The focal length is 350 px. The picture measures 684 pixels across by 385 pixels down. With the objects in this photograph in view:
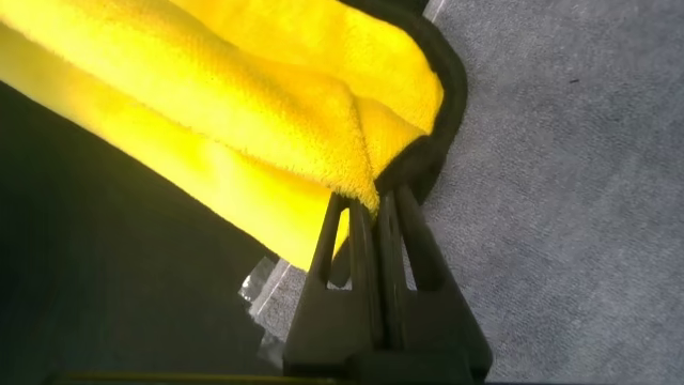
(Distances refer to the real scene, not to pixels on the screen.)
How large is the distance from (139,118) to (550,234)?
213 millimetres

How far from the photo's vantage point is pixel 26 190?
0.688 feet

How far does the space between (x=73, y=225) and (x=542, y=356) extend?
277mm

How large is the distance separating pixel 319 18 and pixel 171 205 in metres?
0.13

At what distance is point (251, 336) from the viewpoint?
0.664 ft

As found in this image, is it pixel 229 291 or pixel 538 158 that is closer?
pixel 538 158

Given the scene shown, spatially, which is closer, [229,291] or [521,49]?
[521,49]

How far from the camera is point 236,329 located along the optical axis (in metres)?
0.20

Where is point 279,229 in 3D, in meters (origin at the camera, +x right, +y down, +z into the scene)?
(-0.028, 0.015, 0.161)

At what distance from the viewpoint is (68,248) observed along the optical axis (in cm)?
21.1

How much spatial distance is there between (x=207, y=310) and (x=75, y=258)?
90mm

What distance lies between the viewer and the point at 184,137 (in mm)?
168

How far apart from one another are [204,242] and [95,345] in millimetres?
102

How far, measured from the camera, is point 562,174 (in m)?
0.17

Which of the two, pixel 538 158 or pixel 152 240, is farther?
pixel 152 240

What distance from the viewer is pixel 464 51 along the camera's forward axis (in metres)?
0.17

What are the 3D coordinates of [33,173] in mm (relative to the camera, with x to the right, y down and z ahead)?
(-186, -14, 208)

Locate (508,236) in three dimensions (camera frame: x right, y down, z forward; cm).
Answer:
(8.5, 2.0, 17.4)

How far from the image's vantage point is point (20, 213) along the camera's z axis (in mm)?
212

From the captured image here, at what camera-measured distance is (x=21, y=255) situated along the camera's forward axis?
214mm

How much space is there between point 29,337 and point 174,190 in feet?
0.46
